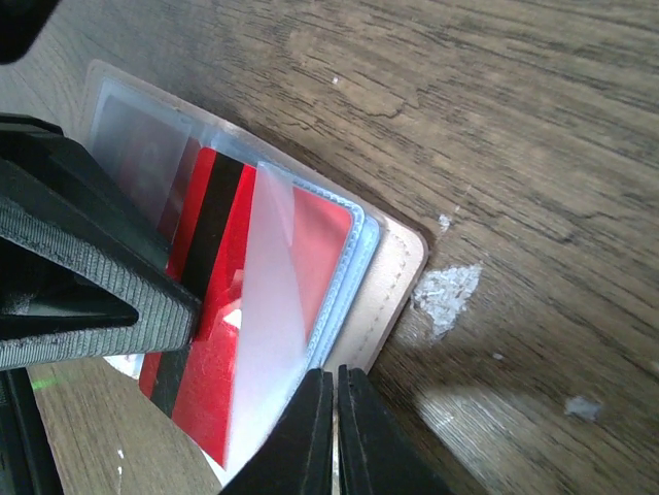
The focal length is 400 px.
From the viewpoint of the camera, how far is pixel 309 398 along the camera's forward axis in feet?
0.244

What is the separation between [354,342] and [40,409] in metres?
0.288

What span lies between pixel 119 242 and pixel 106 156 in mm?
94

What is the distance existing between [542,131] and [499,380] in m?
0.047

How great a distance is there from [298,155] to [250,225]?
0.024 metres

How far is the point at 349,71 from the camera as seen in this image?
10.0 cm

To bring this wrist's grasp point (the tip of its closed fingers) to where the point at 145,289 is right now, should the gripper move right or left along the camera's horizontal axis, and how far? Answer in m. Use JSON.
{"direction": "left", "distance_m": 0.050}

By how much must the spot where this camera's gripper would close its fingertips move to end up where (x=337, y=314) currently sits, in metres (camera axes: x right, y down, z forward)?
(0.001, -0.018, 0.003)

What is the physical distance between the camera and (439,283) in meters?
0.085

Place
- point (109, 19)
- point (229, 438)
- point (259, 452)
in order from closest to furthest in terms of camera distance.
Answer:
point (259, 452) → point (229, 438) → point (109, 19)

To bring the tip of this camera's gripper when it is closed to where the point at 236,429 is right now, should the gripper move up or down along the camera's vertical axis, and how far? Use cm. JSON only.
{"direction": "down", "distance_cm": 1.8}

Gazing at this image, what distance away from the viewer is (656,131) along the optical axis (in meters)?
0.062

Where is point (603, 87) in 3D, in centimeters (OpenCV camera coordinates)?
(4.6, -2.7, 6.6)

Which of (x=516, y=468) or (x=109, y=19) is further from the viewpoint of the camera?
(x=109, y=19)

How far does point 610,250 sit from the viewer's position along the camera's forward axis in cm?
6.5

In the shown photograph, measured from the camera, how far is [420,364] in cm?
8.8

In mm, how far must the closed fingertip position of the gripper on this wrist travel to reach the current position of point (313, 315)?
19

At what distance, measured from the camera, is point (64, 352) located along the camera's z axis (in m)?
0.111

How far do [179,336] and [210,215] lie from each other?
0.036m

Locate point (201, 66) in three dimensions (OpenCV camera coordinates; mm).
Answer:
(-46, -65, 144)

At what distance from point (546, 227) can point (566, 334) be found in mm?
19

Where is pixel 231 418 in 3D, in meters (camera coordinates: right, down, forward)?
(-0.028, 0.049, 0.115)

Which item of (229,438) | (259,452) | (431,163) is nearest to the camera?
(259,452)

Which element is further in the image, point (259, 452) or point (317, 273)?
point (317, 273)

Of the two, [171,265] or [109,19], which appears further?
[109,19]

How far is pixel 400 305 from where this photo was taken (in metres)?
0.091

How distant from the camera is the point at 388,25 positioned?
93 millimetres
